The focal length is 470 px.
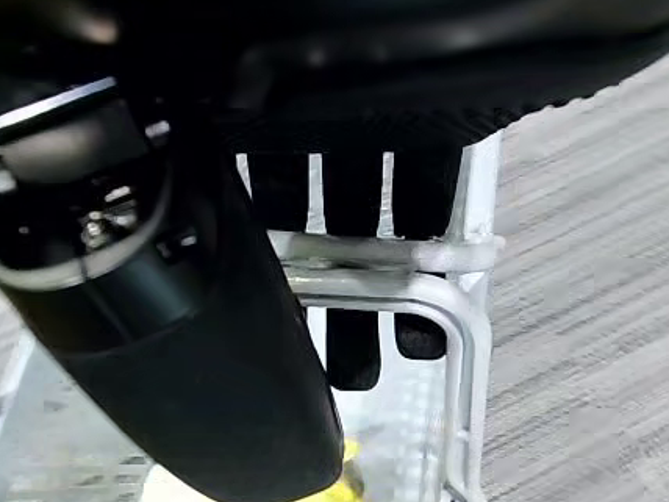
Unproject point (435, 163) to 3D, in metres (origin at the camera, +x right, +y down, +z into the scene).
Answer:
(0.023, -0.020, 0.113)

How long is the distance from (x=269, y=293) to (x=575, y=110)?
90.8 cm

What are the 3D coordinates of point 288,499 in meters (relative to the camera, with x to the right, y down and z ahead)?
(-0.009, 0.051, 0.091)

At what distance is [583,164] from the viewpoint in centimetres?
78.5

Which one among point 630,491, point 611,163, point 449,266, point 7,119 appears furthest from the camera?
point 611,163

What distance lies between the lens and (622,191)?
29.90 inches

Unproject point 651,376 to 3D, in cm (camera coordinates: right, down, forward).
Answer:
(41.2, 16.4, 61.6)

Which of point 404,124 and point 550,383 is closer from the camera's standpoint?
point 404,124

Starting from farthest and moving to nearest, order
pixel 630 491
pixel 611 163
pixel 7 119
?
1. pixel 611 163
2. pixel 630 491
3. pixel 7 119

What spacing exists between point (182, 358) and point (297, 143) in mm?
37

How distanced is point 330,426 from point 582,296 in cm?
68.2

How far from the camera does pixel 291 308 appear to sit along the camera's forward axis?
0.251 ft

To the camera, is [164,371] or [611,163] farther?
[611,163]

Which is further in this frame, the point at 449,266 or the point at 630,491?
the point at 630,491

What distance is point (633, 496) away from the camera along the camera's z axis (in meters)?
0.545

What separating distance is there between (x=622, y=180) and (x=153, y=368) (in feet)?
2.825

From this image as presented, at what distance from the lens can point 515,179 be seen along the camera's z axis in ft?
2.550

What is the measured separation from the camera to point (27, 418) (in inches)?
10.76

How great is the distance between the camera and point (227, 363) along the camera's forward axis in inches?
2.62

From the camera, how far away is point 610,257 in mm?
703

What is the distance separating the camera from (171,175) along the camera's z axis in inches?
2.31

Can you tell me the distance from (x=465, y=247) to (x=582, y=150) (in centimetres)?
79.4

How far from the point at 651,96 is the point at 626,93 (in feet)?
0.131
